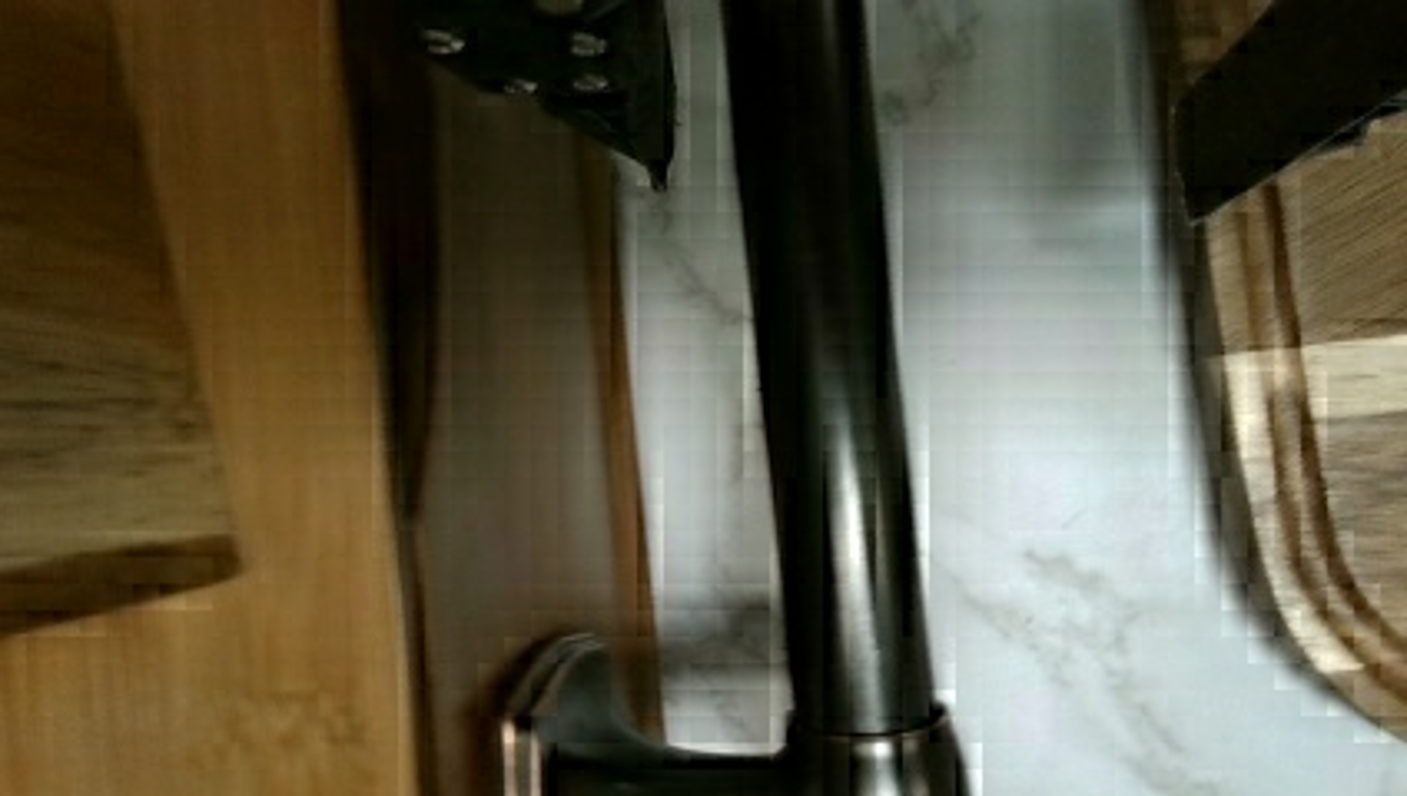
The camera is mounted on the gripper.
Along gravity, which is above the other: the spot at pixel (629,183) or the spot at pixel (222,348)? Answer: The spot at pixel (222,348)
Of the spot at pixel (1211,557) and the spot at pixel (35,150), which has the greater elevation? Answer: The spot at pixel (35,150)
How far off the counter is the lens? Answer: Approximately 9.1 in
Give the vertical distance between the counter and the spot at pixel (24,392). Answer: Approximately 6.0 in
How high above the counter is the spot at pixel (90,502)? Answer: Approximately 5.8 in
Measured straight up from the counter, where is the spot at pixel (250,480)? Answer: Approximately 5.0 in
